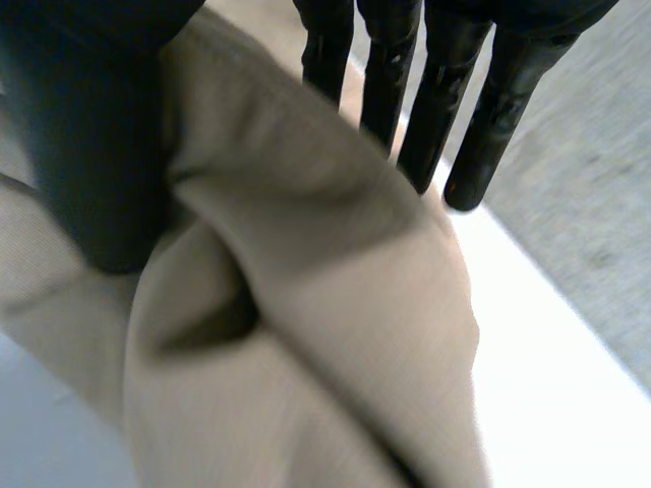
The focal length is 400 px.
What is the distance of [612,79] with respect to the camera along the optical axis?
1.741ft

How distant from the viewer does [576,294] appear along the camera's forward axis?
0.563 meters

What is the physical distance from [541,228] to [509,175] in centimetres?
9.3

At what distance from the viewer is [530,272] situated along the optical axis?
51.0 cm

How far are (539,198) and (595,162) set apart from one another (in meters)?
0.083

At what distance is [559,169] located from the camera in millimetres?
570

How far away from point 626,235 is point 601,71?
22.4 cm

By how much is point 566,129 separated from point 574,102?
0.038 meters

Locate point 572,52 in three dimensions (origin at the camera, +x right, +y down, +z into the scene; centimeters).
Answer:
(35.1, -26.4, 55.6)

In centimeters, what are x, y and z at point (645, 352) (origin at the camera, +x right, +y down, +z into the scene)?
(42.2, 14.6, 51.8)

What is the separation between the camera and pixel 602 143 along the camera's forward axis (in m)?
0.539

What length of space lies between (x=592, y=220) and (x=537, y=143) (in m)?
0.133

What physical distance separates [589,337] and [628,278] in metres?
0.111

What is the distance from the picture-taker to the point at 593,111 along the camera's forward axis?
1.786 ft

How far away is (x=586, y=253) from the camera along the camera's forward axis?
55.4cm

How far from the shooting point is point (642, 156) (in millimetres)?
514

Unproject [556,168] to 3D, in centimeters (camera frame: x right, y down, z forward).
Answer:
(33.9, -10.4, 57.3)

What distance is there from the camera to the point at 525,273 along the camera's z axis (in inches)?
19.23
